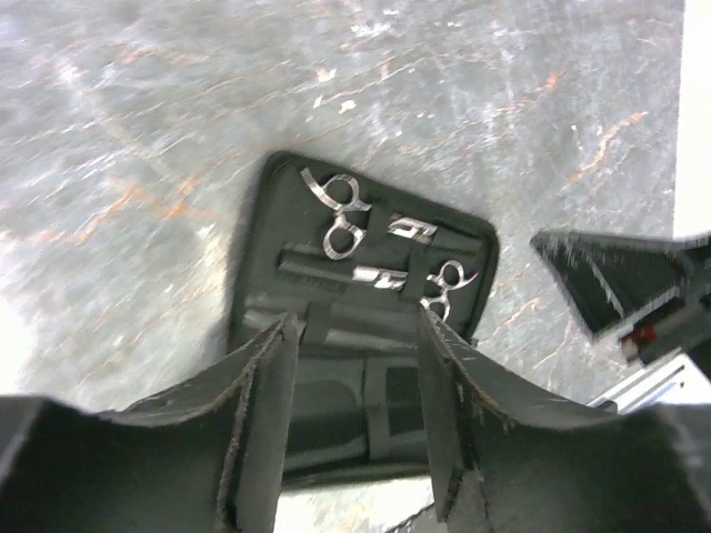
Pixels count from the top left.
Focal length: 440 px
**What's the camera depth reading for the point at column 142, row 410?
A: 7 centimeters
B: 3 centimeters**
A

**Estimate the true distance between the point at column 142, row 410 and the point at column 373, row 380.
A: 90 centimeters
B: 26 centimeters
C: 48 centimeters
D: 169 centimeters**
B

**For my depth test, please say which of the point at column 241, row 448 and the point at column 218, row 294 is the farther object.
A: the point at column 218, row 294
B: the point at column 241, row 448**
A

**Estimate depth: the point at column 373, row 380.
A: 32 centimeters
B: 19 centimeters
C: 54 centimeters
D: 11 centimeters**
A

